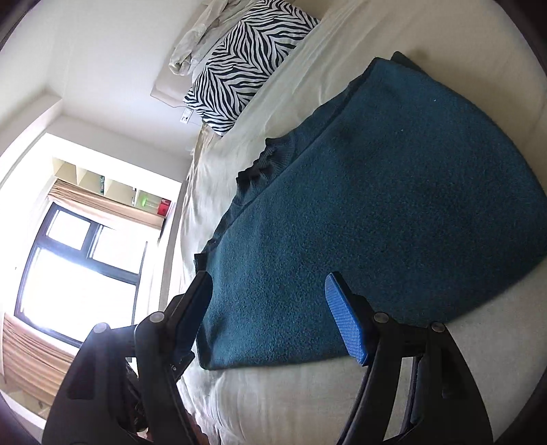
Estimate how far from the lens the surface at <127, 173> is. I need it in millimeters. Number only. 1885
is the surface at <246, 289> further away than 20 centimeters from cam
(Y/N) Y
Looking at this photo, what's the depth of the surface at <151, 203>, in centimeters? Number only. 239
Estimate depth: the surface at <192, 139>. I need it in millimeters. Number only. 2100
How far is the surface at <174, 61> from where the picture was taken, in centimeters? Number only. 73
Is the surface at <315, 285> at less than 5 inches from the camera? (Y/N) N
